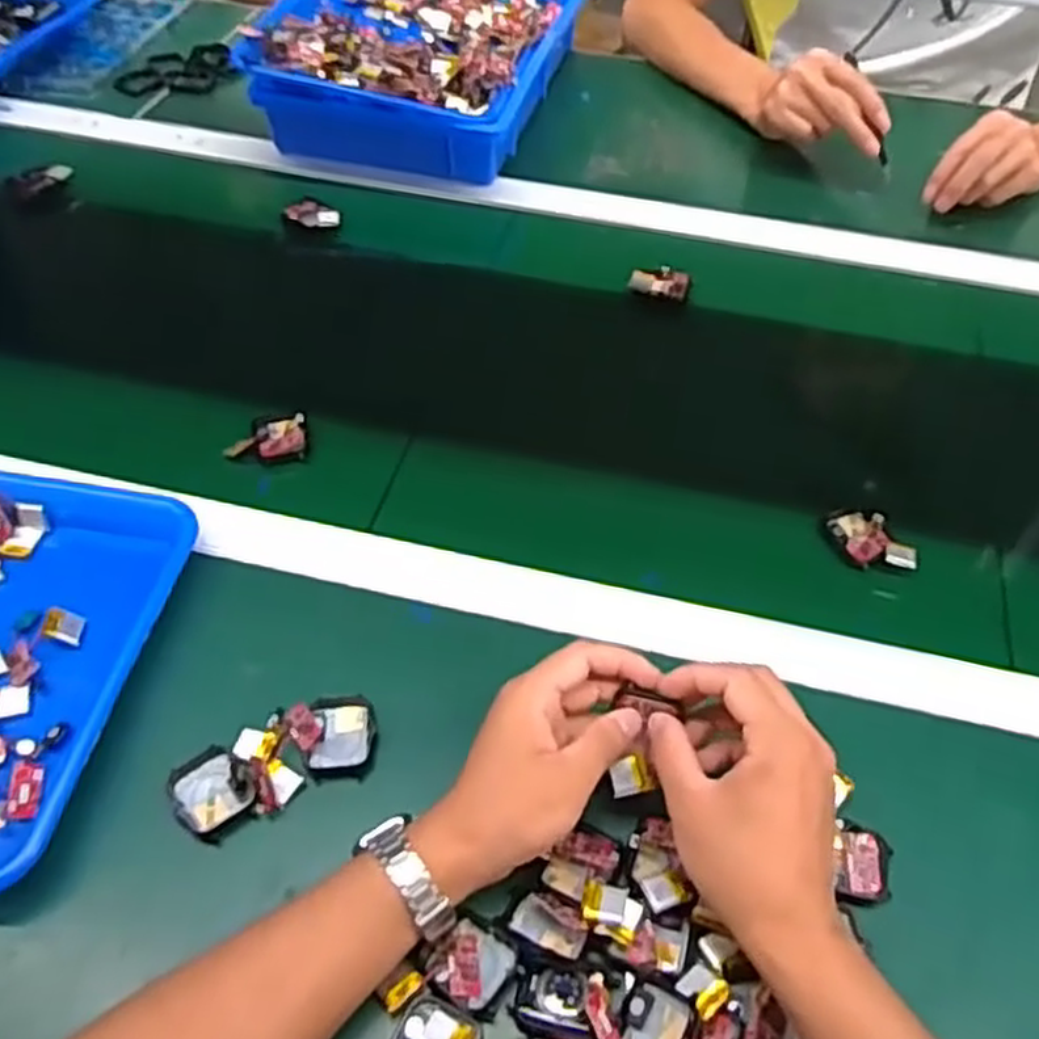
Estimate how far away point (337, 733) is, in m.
0.528
